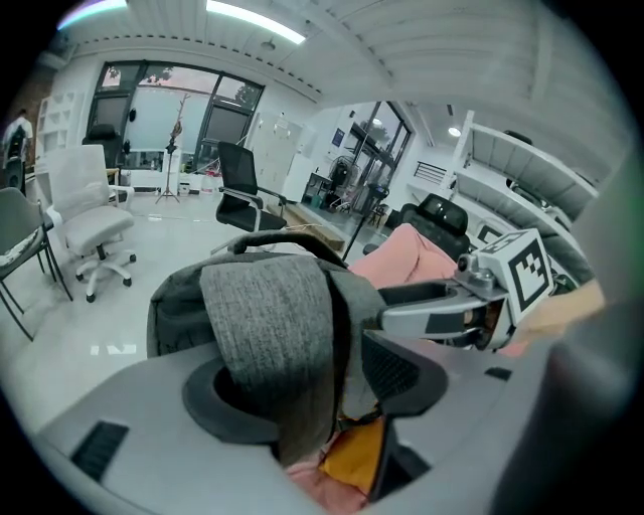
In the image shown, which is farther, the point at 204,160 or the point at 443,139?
the point at 443,139

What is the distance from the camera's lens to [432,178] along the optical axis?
5.70 metres

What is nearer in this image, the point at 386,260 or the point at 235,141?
the point at 386,260

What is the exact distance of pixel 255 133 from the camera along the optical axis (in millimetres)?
2214

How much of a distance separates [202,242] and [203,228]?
1.161 ft

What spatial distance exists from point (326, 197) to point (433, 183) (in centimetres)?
550.3

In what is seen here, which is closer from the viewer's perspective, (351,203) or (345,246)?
(345,246)

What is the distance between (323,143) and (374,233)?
9.137 feet

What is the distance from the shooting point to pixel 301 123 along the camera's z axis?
2.89 m

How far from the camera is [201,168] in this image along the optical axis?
8.376 feet

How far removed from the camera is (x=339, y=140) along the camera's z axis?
11.781 ft

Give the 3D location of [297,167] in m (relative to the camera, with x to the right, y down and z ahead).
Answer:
(-0.520, -1.975, 3.055)

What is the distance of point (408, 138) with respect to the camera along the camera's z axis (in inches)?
206.77

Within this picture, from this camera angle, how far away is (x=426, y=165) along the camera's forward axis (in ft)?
19.01

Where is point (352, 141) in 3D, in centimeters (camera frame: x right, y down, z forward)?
(102.3, -373.5, 416.8)

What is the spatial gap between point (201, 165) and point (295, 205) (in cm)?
234.2

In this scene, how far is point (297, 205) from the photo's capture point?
346.6 cm

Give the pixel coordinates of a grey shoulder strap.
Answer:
[273,323]
